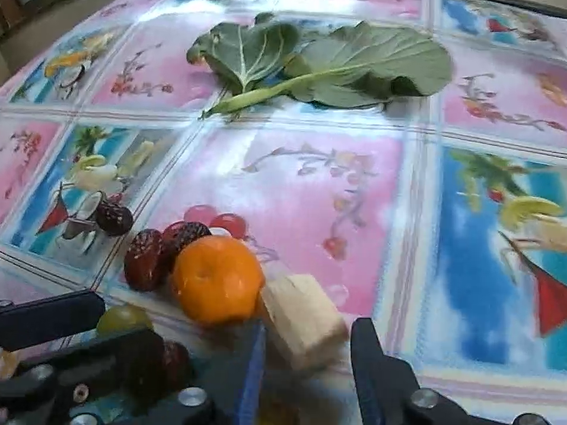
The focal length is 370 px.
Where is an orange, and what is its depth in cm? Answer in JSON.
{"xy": [218, 280], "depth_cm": 12.3}
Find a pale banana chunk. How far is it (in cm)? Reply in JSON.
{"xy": [305, 320], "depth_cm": 11.7}
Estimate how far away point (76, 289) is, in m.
0.17
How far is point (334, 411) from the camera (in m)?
0.12
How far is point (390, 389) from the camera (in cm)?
8.5
